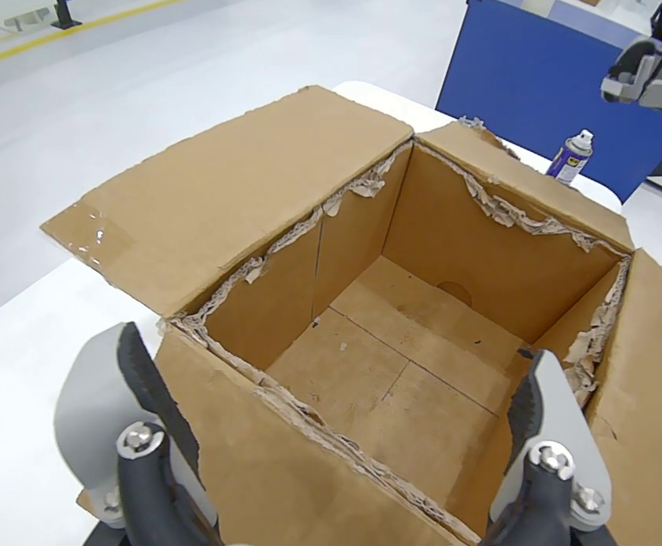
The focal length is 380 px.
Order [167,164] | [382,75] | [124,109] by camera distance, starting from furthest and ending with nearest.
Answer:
[382,75], [124,109], [167,164]

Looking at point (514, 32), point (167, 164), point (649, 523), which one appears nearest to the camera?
point (649, 523)

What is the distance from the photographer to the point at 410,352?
15.85 inches

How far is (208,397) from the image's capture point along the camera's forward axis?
0.191 metres

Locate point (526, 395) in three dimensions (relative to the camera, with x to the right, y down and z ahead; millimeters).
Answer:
(55, 34, 99)

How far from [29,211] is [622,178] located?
196.6 centimetres

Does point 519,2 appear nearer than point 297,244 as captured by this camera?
No

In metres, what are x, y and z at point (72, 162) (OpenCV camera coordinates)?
(-1.081, -0.461, 1.643)

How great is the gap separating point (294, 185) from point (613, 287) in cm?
27.0

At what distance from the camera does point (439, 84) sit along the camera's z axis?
269.3cm

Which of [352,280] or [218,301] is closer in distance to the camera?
[218,301]

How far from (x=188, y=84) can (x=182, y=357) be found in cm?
238.0

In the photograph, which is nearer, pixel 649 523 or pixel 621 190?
pixel 649 523

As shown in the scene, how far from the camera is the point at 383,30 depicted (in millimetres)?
3209

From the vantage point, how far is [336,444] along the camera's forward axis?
0.579 feet

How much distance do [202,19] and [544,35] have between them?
2669 mm

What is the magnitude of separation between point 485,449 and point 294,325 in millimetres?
221

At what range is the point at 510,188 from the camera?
1.175 ft

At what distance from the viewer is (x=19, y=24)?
2359mm

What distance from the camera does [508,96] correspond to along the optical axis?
108.6 centimetres

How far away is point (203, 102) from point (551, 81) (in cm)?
169.5

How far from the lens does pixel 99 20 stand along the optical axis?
267.4cm

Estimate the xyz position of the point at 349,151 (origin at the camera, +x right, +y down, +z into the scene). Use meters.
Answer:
(0.017, -0.104, 0.344)
